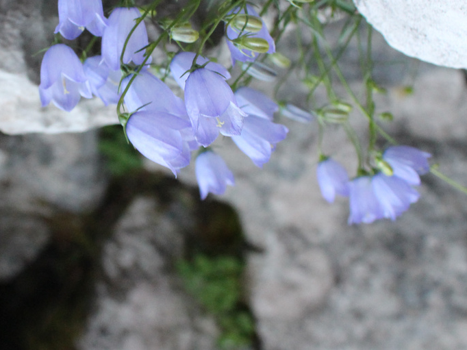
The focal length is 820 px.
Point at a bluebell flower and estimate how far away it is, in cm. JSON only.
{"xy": [207, 97], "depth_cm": 17.1}
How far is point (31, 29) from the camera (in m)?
0.206
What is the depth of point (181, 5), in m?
0.217
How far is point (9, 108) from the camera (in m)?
0.216
